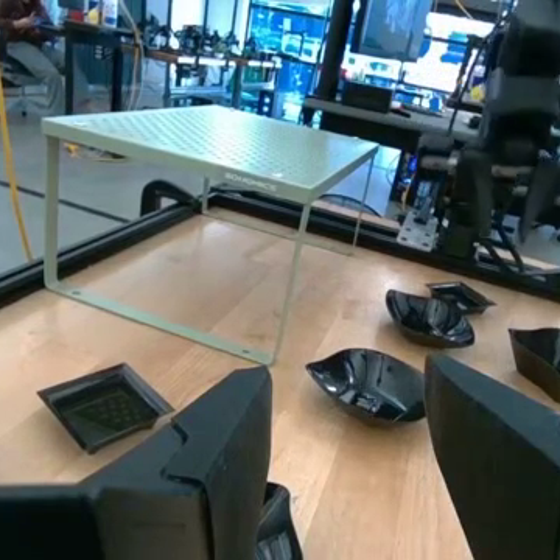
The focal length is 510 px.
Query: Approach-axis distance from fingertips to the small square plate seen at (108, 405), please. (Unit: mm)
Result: The small square plate seen at (108, 405) is 183 millimetres ahead.
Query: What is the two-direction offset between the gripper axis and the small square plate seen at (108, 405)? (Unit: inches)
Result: To line the gripper up with the small square plate seen at (108, 405) in its own frame, it should move 5.2 inches left and 5.1 inches down.
